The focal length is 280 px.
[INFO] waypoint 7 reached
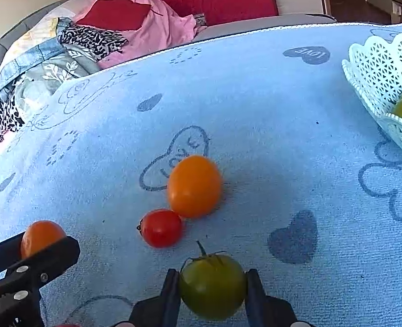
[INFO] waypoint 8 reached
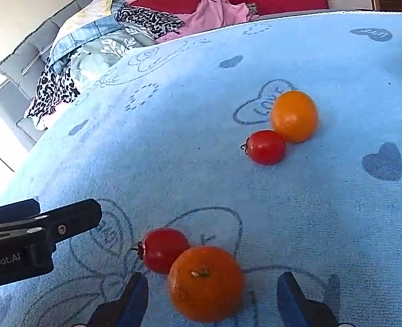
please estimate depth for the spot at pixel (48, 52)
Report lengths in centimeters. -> 152.0 cm
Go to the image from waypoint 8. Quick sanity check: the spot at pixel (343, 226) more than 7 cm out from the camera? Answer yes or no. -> Yes
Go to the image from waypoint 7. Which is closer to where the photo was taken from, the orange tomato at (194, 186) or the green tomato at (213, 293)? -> The green tomato
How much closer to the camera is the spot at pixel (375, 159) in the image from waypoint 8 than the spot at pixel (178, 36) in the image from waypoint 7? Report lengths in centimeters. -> 170.2 cm
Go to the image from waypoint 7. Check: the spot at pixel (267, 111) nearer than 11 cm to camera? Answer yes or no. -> No
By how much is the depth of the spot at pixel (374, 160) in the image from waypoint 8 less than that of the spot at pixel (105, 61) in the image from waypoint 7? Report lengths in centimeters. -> 98.8 cm
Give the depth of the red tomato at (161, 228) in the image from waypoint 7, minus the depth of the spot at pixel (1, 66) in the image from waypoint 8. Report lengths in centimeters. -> -112.8 cm
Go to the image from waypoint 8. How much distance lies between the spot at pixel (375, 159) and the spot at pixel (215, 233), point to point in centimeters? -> 12.1 cm
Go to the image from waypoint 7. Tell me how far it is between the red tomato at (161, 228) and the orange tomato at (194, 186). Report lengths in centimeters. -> 3.4 cm
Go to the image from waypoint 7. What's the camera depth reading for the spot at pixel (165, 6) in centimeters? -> 198.2 cm
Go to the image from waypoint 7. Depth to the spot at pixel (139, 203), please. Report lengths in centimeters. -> 21.6 cm
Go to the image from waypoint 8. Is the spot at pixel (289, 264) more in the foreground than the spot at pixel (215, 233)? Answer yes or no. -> Yes
